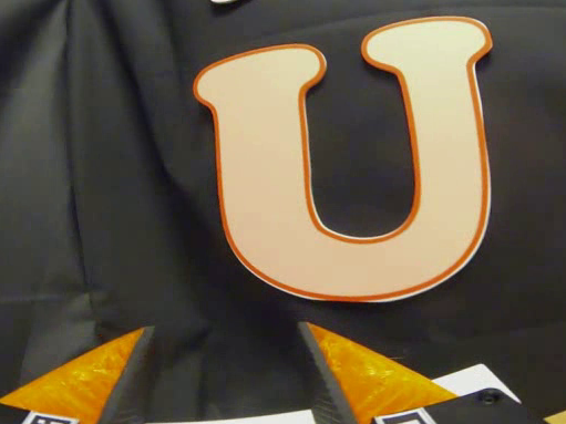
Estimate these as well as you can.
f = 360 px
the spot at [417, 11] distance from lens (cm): 29.9
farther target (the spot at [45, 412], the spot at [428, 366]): spot at [428, 366]
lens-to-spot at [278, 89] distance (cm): 37.0
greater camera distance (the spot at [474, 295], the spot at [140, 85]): spot at [140, 85]
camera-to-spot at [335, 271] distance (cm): 36.8
